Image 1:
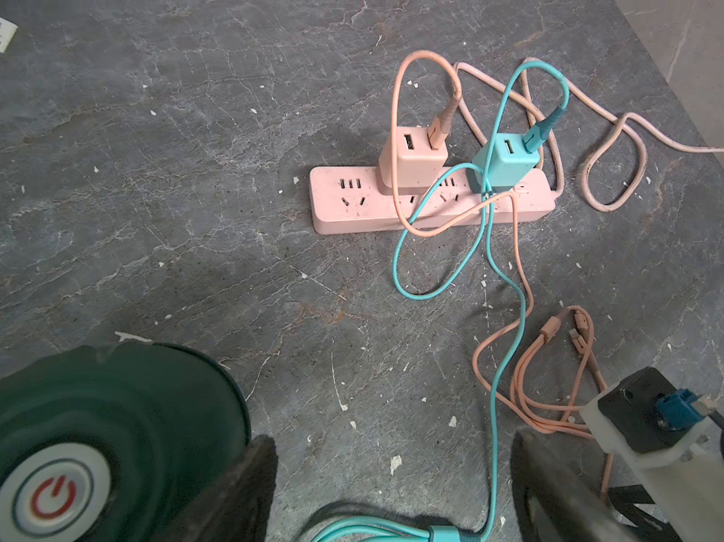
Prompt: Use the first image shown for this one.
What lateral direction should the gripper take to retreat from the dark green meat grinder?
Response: Right

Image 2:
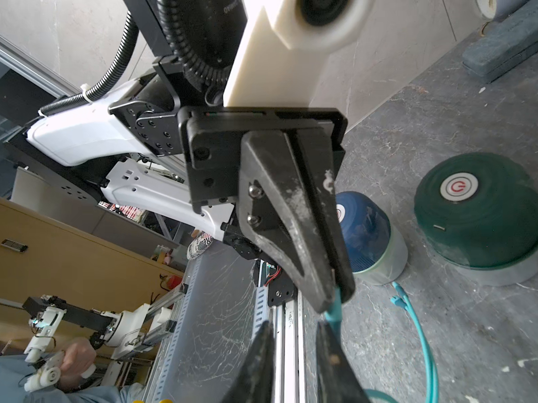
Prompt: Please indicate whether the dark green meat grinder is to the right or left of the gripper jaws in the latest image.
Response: Right

